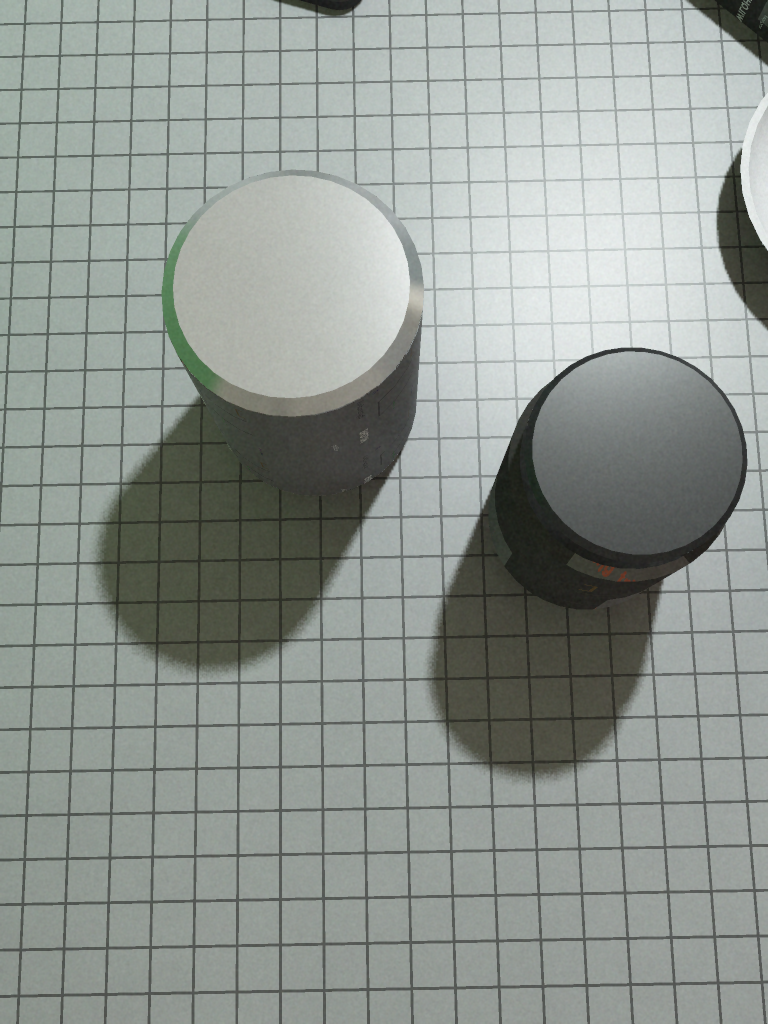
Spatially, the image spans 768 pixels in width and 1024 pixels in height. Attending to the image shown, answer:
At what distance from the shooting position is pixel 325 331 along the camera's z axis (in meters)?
0.306

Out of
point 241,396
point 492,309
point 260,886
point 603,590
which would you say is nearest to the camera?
point 241,396

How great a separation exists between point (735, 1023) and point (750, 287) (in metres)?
0.263

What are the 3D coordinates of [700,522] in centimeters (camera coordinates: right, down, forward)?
(8.8, 0.3, 30.8)

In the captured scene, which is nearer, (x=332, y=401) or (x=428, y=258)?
(x=332, y=401)

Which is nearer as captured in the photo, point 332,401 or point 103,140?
point 332,401

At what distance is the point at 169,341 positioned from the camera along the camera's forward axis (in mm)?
422

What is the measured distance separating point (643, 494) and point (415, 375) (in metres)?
0.085

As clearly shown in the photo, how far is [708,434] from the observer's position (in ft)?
1.027

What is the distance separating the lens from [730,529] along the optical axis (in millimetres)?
406

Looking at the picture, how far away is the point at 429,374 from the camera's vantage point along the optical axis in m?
0.419

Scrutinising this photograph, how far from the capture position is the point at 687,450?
0.312 meters

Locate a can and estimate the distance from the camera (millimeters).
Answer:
(300,327), 307 millimeters

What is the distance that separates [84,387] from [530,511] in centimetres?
18.7

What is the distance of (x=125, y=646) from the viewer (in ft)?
1.310

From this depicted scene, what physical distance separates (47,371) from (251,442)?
0.386 feet

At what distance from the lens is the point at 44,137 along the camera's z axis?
0.440m

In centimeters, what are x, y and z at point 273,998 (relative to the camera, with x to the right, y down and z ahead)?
(-3.7, 16.4, 37.5)
